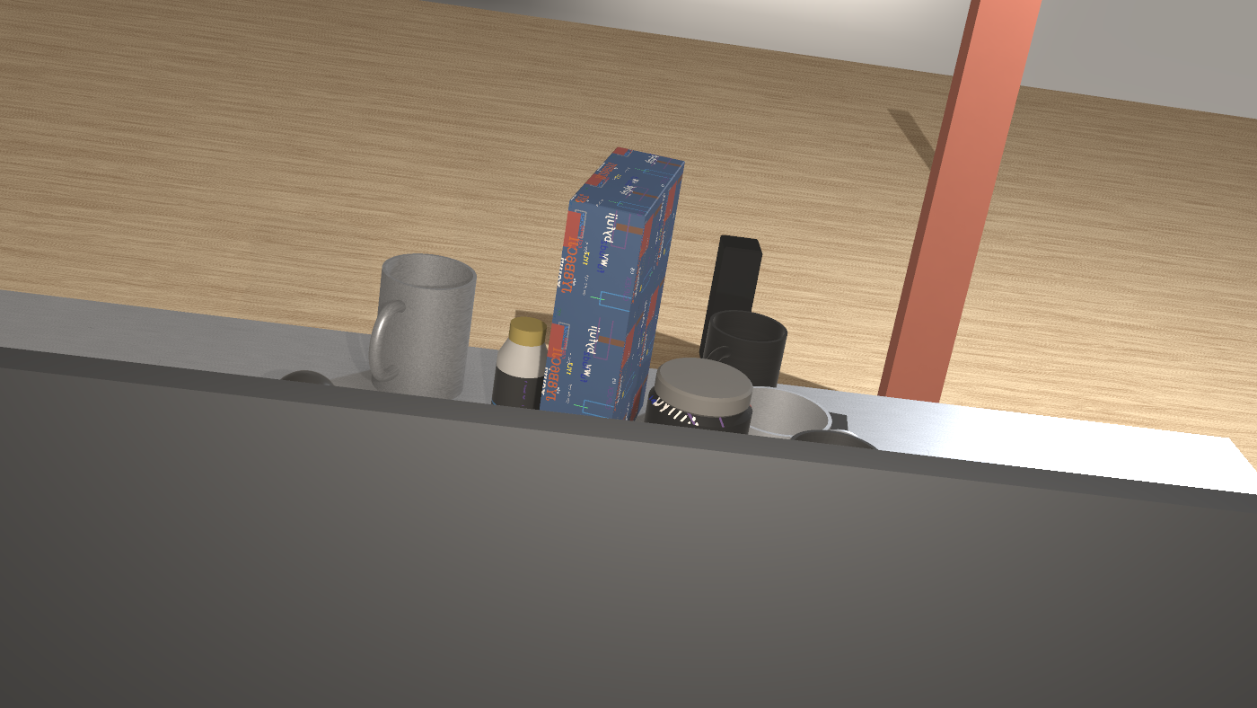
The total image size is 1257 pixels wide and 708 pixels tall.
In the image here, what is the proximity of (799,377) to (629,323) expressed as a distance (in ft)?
6.43

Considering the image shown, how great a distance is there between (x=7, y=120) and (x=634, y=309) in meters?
3.03

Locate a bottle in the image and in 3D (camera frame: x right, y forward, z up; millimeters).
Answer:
(521, 365), at (-87, 1310, -9)

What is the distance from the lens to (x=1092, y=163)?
5.00 m

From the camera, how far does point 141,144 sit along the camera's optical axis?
3833 millimetres

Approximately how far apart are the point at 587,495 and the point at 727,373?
441 mm

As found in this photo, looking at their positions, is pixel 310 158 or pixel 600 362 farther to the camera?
pixel 310 158

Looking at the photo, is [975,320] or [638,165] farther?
[975,320]

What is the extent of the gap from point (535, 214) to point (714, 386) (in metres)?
2.71

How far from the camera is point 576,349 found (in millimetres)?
1248

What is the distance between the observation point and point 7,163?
3.58m

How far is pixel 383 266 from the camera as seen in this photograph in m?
1.35

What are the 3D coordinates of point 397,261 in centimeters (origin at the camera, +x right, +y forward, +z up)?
(-19.7, 138.0, 7.9)

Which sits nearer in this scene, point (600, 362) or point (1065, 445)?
point (600, 362)

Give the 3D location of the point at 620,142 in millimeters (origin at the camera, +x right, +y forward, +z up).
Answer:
(-21, 4443, 580)

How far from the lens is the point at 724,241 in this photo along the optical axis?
306.8 centimetres

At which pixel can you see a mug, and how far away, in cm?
(422, 326), 133.8 cm

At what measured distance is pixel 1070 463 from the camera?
1.46 m

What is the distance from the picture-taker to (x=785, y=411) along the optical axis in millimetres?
1294
